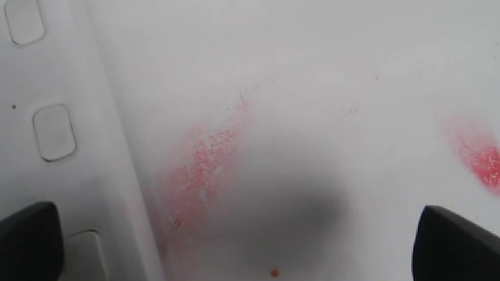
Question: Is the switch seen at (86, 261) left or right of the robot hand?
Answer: Left

